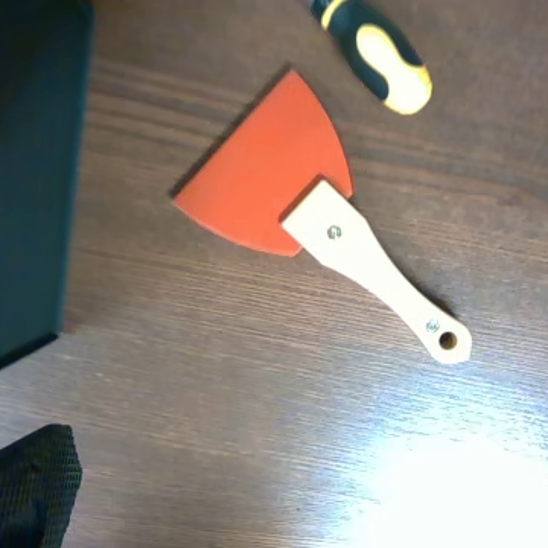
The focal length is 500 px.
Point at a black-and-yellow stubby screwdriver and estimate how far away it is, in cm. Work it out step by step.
Pixel: (385, 61)
Edge pixels: (351, 64), (399, 30)
Span in the image = √((399 − 351)² + (64 − 30)²) = 59 px
True span ≈ 2.9 cm
Distance from the camera = focal length × true span ÷ span in the image = 500 × 2.9 ÷ 59 = 24.6 cm
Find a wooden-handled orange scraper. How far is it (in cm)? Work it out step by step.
Pixel: (267, 192)
Edge pixels: (231, 134), (469, 349)
Span in the image = √((469 − 231)² + (349 − 134)²) = 321 px
True span ≈ 17.9 cm
Distance from the camera = focal length × true span ÷ span in the image = 500 × 17.9 ÷ 321 = 27.9 cm
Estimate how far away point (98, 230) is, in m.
0.280
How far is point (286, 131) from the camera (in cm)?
26.7
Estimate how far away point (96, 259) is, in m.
0.282
